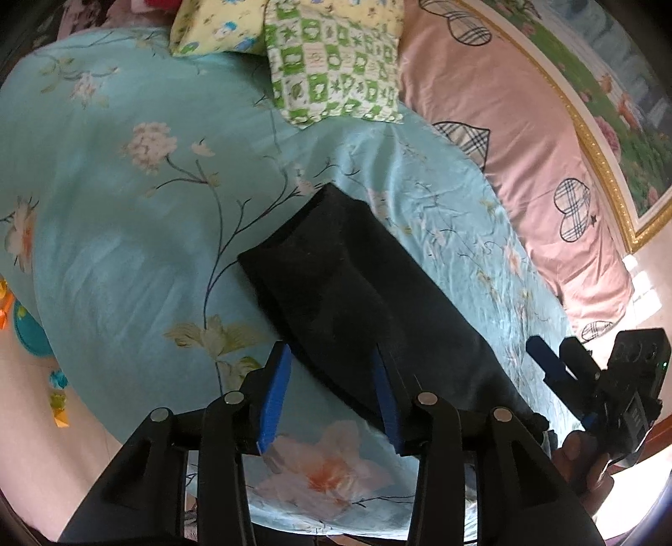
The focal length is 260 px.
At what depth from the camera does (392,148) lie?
424mm

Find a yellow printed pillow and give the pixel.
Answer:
(214, 25)

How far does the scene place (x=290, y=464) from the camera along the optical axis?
5.63 inches

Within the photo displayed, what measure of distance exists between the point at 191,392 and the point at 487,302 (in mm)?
419

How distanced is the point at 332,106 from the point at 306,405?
1.352 ft

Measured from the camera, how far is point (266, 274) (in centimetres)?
17.6

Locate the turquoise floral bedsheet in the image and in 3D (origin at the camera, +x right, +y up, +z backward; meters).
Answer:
(125,234), at (-0.142, 0.033, -0.137)

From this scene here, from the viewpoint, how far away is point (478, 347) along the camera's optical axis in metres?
0.251

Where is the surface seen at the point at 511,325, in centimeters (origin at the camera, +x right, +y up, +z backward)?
(34.0, -8.0, -39.8)

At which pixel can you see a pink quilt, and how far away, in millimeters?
[516,125], 425 millimeters

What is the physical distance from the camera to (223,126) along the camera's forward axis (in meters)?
0.228

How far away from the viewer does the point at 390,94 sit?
42.0 centimetres

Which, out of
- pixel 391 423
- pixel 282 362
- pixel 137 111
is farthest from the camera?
pixel 137 111

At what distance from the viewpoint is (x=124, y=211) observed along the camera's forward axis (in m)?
0.140

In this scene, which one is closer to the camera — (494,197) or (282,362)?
(282,362)

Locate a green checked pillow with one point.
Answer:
(336,58)

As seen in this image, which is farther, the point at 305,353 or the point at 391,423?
the point at 305,353

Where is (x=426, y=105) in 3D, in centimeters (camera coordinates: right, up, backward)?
(24.1, 44.6, -50.8)

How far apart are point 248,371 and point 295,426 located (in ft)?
0.157

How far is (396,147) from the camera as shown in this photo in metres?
0.437

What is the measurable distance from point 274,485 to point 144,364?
4.67 inches
